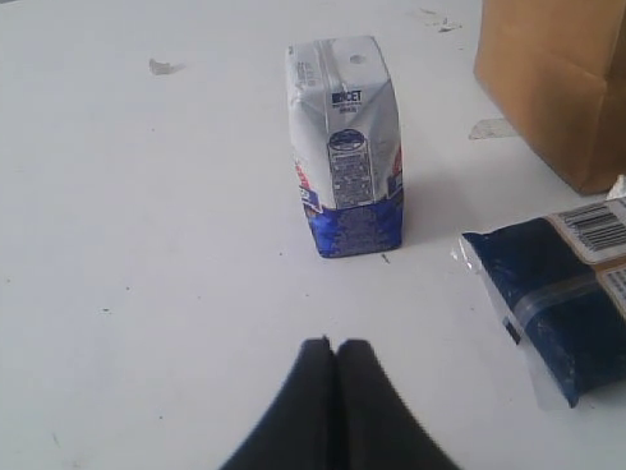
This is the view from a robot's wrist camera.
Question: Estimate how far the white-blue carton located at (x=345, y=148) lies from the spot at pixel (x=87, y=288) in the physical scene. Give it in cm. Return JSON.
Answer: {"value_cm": 15.8}

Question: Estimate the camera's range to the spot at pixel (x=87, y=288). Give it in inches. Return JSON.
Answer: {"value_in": 13.2}

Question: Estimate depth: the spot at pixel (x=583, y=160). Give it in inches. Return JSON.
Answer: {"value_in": 13.0}

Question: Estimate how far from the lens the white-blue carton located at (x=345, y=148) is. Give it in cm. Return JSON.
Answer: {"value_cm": 28.1}

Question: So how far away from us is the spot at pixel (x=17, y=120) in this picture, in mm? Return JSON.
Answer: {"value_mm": 470}

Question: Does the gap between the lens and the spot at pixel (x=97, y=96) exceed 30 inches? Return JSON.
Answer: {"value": false}

